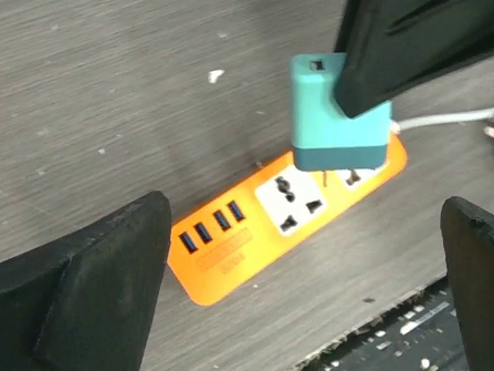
> After the teal USB plug and the power strip trade places, the teal USB plug ends up on which side of where it started in the image, right or left?
1: right
2: left
2
> A vertical line sweeps across the photo from left to right. Which does it reach last, the teal USB plug or the power strip?
1: the power strip
2: the teal USB plug
2
